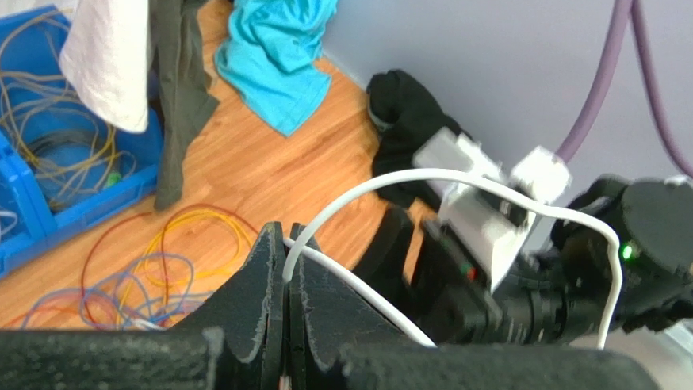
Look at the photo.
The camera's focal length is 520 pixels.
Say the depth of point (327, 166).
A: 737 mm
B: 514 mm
A: 737 mm

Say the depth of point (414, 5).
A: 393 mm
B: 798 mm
B: 798 mm

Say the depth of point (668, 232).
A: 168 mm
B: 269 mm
B: 269 mm

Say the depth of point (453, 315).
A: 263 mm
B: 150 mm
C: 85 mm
A: 263 mm

